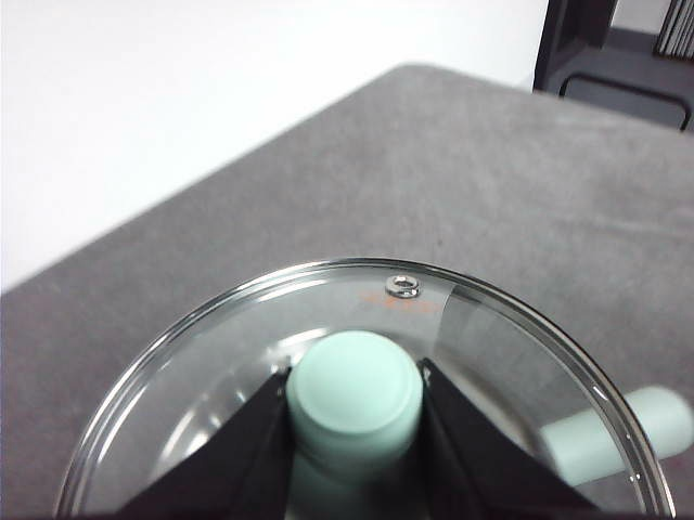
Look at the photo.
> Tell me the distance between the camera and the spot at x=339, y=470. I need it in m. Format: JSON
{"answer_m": 0.103}
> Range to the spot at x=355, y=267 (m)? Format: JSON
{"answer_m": 0.194}
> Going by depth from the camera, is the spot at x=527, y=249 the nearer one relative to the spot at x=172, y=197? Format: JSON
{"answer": true}
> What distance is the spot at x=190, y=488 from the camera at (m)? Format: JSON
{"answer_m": 0.073}
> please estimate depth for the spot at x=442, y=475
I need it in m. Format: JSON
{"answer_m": 0.084}
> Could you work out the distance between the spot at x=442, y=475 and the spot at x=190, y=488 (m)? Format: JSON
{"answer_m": 0.041}
